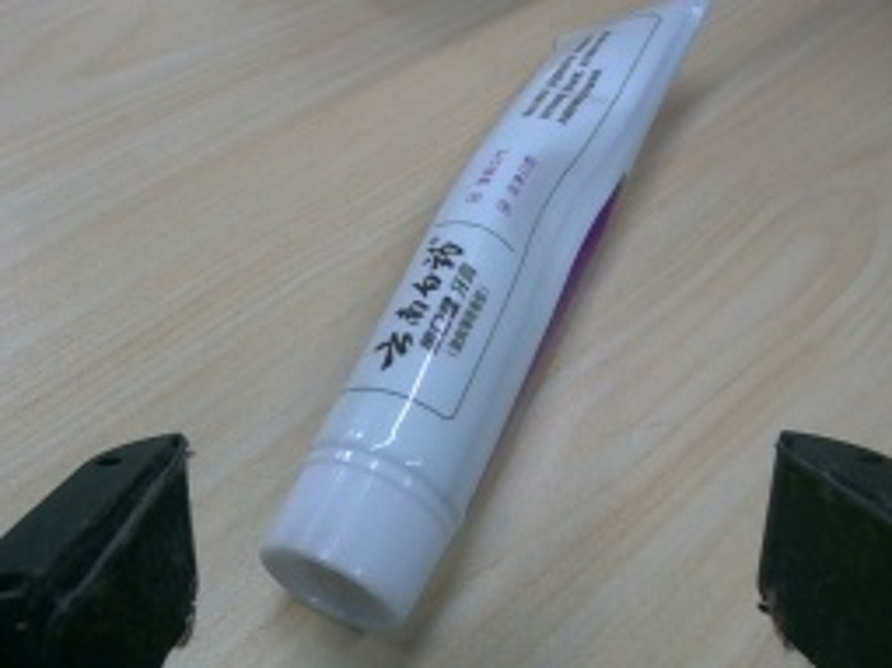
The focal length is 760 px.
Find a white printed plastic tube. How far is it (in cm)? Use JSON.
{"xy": [407, 442], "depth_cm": 12.4}
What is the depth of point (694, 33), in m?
0.21
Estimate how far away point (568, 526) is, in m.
0.15
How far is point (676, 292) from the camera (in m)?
0.19
